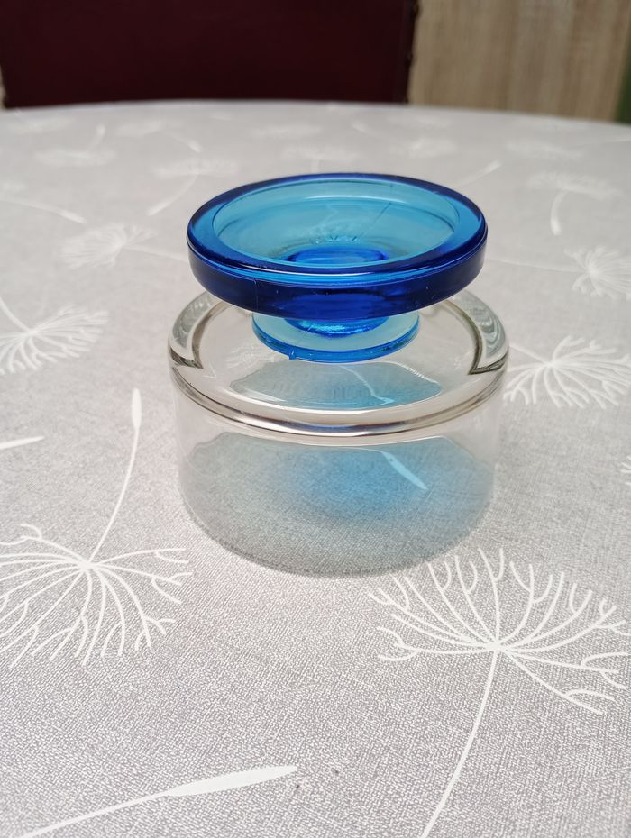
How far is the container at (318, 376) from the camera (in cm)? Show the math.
Edges: (339, 172), (339, 577)
Actual size: about 11.3 cm
Size in pixels = 577 - 172 = 405 px
Focal length: about 680 px
Distance from the camera = focal length * actual size / size in pixels = 680 * 11.3 / 405 = 19.0 cm
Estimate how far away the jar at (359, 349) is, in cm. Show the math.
Edges: (337, 172), (337, 576)
Actual size: about 11.3 cm
Size in pixels = 576 - 172 = 404 px
Distance from the camera = focal length * actual size / size in pixels = 680 * 11.3 / 404 = 19.0 cm
